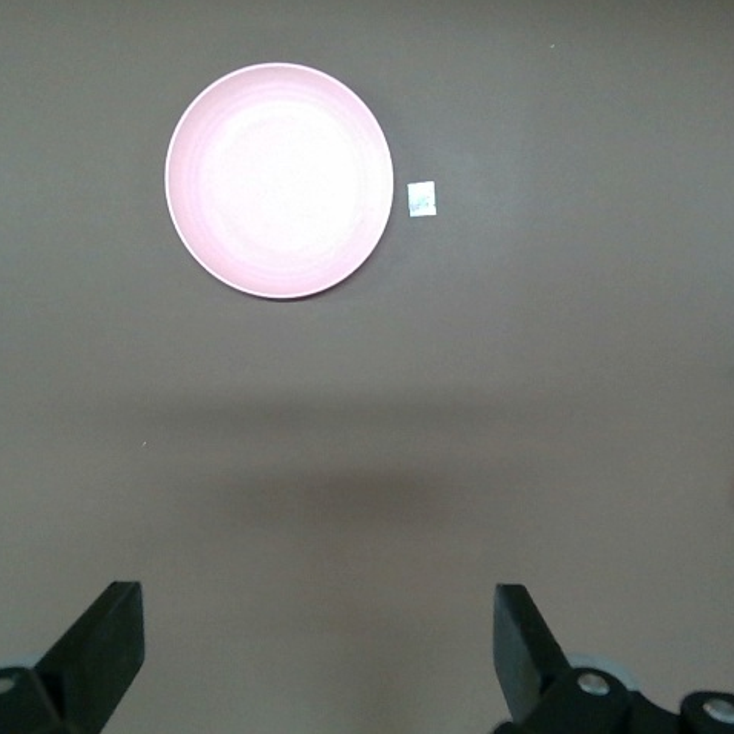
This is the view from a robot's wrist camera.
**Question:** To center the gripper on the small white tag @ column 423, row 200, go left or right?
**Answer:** Right, I think.

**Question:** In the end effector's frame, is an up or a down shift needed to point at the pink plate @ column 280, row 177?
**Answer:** In gripper coordinates, the vertical direction toward the pink plate @ column 280, row 177 is up.

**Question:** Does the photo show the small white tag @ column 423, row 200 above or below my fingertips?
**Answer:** The small white tag @ column 423, row 200 appears above the fingertips in the photo.

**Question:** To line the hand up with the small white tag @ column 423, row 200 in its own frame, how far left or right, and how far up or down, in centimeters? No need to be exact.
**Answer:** Move 7 centimeters to the right and 18 centimeters up.

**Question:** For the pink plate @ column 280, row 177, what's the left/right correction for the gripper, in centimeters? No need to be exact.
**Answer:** Close to 6 centimeters to the left.

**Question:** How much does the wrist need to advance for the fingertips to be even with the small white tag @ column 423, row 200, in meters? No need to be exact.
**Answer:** Close to 0.40 meters.

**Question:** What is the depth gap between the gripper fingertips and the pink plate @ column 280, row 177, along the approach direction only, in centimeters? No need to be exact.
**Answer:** 39 centimeters or so.

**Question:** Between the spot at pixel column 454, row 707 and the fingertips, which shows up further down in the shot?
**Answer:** In the shot, the spot at pixel column 454, row 707 appears further down.

